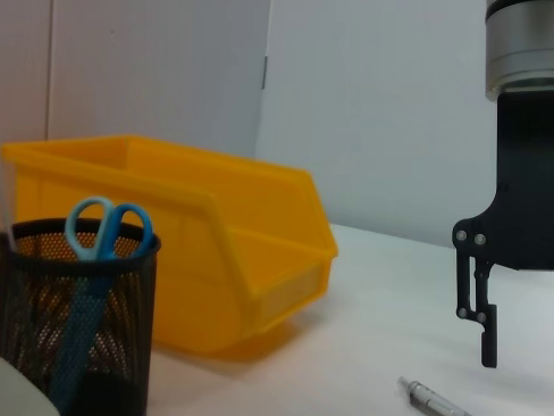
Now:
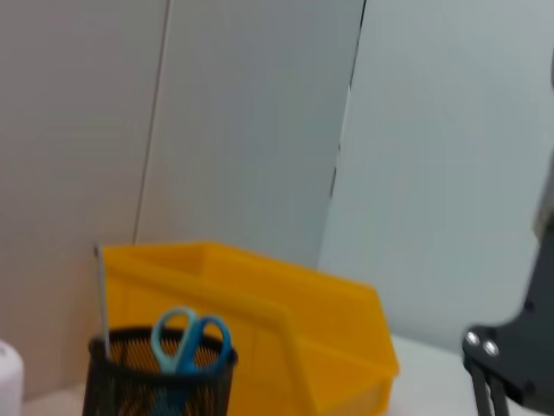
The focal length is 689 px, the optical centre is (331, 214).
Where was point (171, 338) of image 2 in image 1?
[89, 229]
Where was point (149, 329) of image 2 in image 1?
[62, 220]
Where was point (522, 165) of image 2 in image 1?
[453, 40]
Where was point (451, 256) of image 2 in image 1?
[386, 139]
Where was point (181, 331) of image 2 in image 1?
[98, 221]
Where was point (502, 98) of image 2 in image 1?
out of view
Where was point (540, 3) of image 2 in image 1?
out of view
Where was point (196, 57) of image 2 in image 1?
out of view
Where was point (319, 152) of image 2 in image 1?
[243, 38]
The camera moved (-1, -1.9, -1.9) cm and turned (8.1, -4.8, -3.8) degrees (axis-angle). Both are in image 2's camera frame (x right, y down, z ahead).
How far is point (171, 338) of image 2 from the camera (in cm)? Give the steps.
Same point in image 1: (89, 229)
Lens distortion: small
Without the rotation = (89, 229) rotated by (-8.1, 4.8, 3.8) degrees = (146, 312)
Shift in y = 312 - 338 = -26 px
Pixels from centre = 312 - 214 = 98 px
Depth = (focal length * move down - pixels from centre * move ahead) / shift = (689 * (-1.9) - 98 * (-1.9)) / (-26) = (-1309.1 - (-186.2)) / (-26) = -1122.9 / (-26) = 43.2 cm
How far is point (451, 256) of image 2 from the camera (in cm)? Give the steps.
Same point in image 1: (386, 139)
Lens distortion: small
Without the rotation = (386, 139) rotated by (-8.1, 4.8, 3.8) degrees = (446, 242)
Shift in y = 242 - 256 = -14 px
Pixels from centre = 242 - 214 = 28 px
Depth = (focal length * move down - pixels from centre * move ahead) / shift = (689 * (-1.9) - 28 * (-1.9)) / (-14) = (-1309.1 - (-53.2)) / (-14) = -1255.9 / (-14) = 89.7 cm
